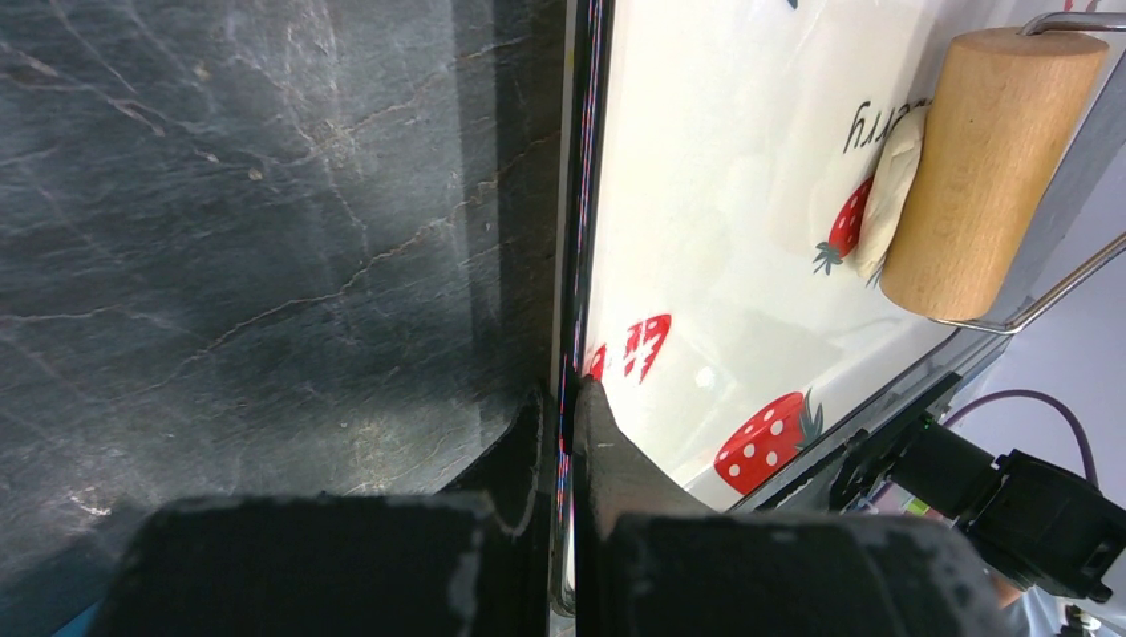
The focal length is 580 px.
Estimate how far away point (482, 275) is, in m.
0.12
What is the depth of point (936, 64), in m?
0.20
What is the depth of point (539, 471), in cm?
9.0
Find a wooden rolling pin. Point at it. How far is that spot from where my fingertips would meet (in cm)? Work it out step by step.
Where the fingertips would meet: pixel (564, 392), depth ≈ 14.9 cm
Wooden rolling pin: pixel (1019, 78), depth ≈ 17.4 cm
Ahead = object depth - fingertip depth = 17.4 - 14.9 = 2.5 cm
Right of the fingertips ≈ 13.9 cm
Down from the fingertips ≈ -9.3 cm
Total distance = √(ahead² + right² + down²) = √(2.5² + 13.9² + (-9.3)²) = 16.9 cm
